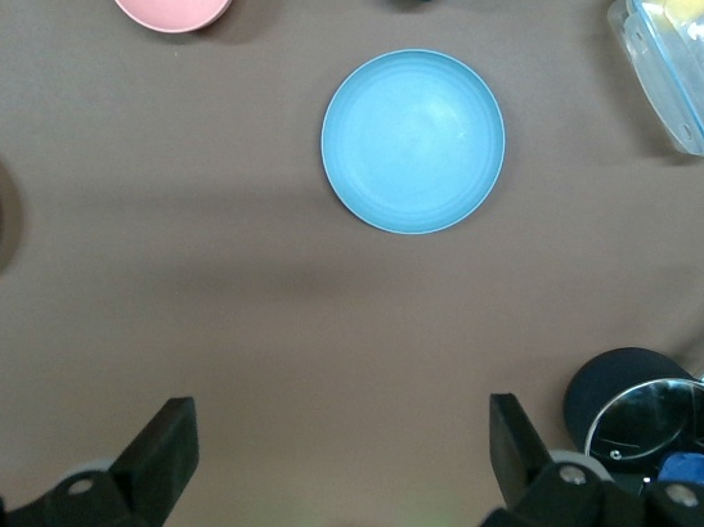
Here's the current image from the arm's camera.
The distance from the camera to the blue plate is 55.5 cm.
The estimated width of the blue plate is 20.0 cm.
